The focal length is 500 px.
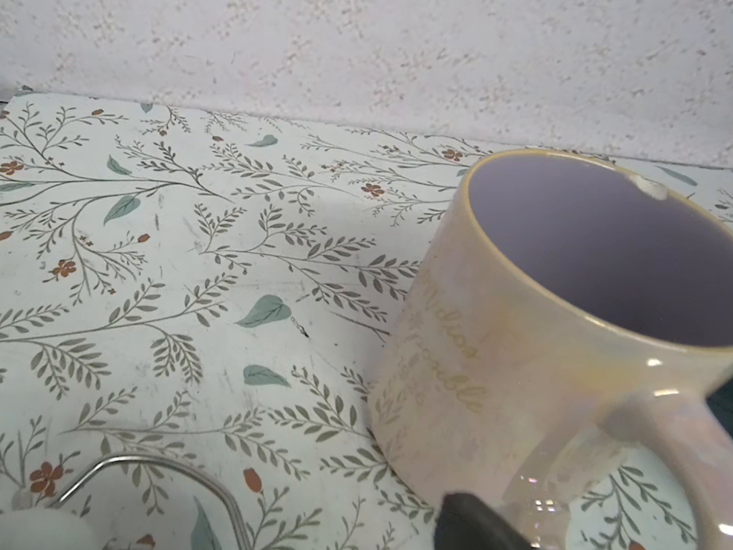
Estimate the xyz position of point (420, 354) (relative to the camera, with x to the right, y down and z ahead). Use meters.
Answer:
(0.016, 0.027, 0.199)

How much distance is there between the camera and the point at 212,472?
207 millimetres

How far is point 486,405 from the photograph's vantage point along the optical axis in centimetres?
18.2

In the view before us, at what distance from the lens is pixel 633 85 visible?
513mm

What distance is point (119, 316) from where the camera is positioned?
0.240m

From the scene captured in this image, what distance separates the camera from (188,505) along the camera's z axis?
0.194 m

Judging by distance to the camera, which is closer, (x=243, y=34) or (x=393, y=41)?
(x=243, y=34)

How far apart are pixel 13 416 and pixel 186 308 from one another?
98 millimetres

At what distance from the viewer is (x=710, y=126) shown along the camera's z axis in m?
0.554

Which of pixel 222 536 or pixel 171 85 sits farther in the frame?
pixel 171 85

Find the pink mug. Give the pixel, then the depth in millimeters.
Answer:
(543, 399), 170 millimeters

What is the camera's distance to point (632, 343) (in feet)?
0.497

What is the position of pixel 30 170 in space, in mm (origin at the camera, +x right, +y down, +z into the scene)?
(-232, -68, 295)

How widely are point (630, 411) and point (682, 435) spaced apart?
10 mm

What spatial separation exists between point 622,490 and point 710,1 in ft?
1.263

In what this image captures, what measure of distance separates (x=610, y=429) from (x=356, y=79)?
357mm

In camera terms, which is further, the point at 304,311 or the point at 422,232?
the point at 422,232

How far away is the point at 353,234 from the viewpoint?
13.32 inches
